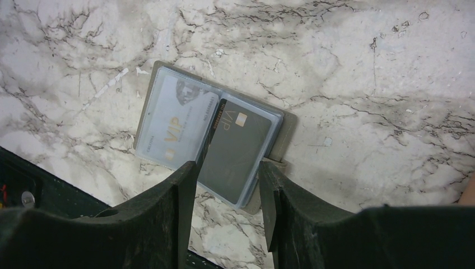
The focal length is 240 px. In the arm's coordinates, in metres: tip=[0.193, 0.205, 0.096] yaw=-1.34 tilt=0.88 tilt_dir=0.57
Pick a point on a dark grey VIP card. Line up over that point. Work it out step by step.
Dark grey VIP card: pixel (240, 127)
Spot straight below the gripper: (259, 152)
Gap right in the picture ~ -0.019 m
Gap up in the picture ~ 0.022 m
Picture right, in the arm's axes = (cos(yaw), sin(yaw)) = (cos(-1.34), sin(-1.34)) = (0.229, -0.973)
Picture up, in the arm's axes = (-sin(yaw), cos(yaw)) = (0.973, 0.229)
Move = gap right * picture right + gap up * picture up = -0.019 * (0.229, -0.973) + 0.022 * (0.973, 0.229) = (0.017, 0.024) m
New position = tip + move = (0.193, 0.205) + (0.017, 0.024) = (0.210, 0.229) m
Length of the move = sqrt(0.017**2 + 0.024**2) = 0.029 m
Lined up to begin with (within 0.02 m)? 0.029 >= 0.02, so no
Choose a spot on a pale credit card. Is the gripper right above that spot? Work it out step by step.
Pale credit card: pixel (180, 114)
Spot straight below the gripper: (259, 152)
Gap right in the picture ~ -0.079 m
Gap up in the picture ~ 0.034 m
Picture right, in the arm's axes = (cos(yaw), sin(yaw)) = (cos(-1.34), sin(-1.34)) = (0.229, -0.973)
Picture up, in the arm's axes = (-sin(yaw), cos(yaw)) = (0.973, 0.229)
Move = gap right * picture right + gap up * picture up = -0.079 * (0.229, -0.973) + 0.034 * (0.973, 0.229) = (0.015, 0.085) m
New position = tip + move = (0.193, 0.205) + (0.015, 0.085) = (0.208, 0.290) m
Length of the move = sqrt(0.015**2 + 0.085**2) = 0.086 m
Lined up (within 0.02 m)? 0.086 >= 0.02, so no
